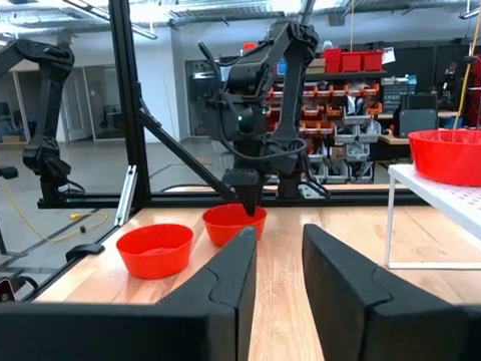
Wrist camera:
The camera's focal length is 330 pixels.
Input: left or right for the red bowl at pixel [460, 156]
Output: right
Input: Give the along-axis distance from the fingertip plane to the red bowl at pixel [460, 156].
Output: about 22.1 cm
